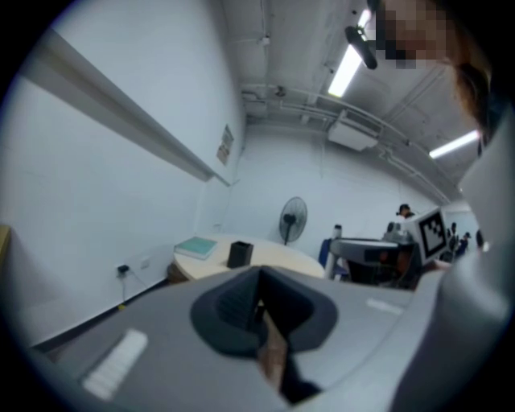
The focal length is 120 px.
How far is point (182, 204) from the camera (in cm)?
123.7
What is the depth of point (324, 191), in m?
2.248
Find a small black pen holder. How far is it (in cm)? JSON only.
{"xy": [240, 253], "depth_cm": 51.0}
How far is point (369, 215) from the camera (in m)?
2.166
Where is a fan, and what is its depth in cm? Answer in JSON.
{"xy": [294, 216], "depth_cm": 202.6}
